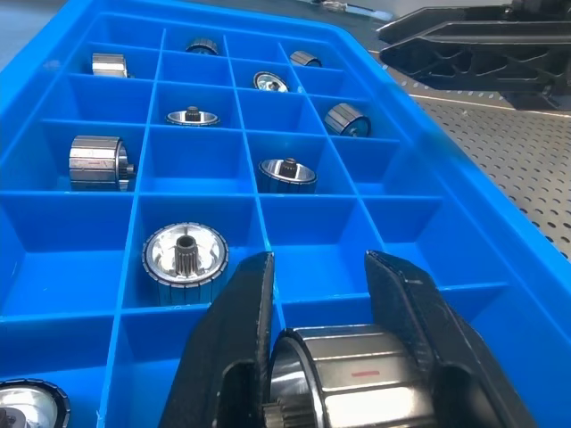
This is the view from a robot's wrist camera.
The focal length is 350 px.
In this picture, how far from the camera is pixel <337, 191> (inches)? 7.8 inches
I'm checking: pixel <426, 380> further than 3.4 inches from the camera? no
When you look at this picture and think about how far things are from the camera, which would you say is nearer, pixel <112, 137> or pixel <20, 350>? pixel <20, 350>
Give me the direct distance from pixel <112, 137> to pixel <288, 47>. Give it in inches. 8.6 inches
Has pixel <502, 281> got more than 10 inches of space between it and the camera? no
Estimate, in the real 3D scene, the distance from pixel <426, 380> to pixel <286, 370>. Give it in inches. 1.0 inches
I want to know how far pixel <288, 47> is from the camera. Give it in inches. 13.0 inches
Find the depth of pixel <286, 370>. Give it in inches. 2.8 inches
